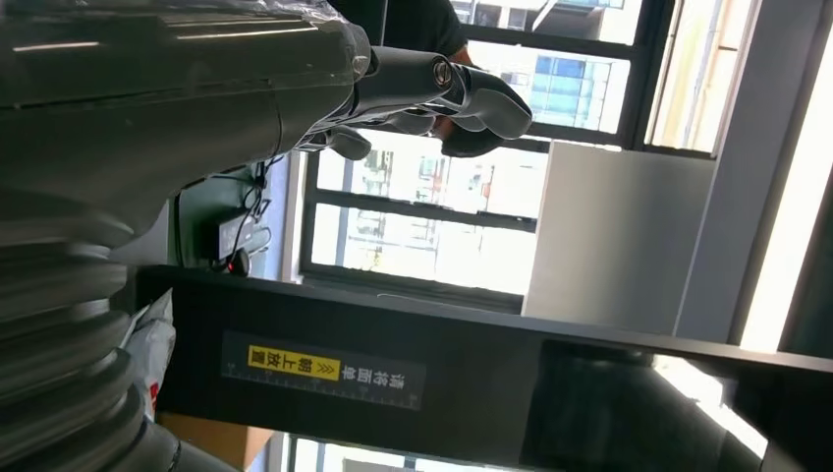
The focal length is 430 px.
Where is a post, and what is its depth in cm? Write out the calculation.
Pixel: (751, 167)
Opposite edges: (718, 159), (777, 176)
Span in the image = sqrt((777 - 718)^2 + (176 - 159)^2) = 61 px
Real span ≈ 22.8 cm
Distance = focal length * real span / span in the image = 430 * 22.8 / 61 = 160.7 cm
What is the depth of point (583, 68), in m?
2.066
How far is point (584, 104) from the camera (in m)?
2.082
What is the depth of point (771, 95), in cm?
162.2
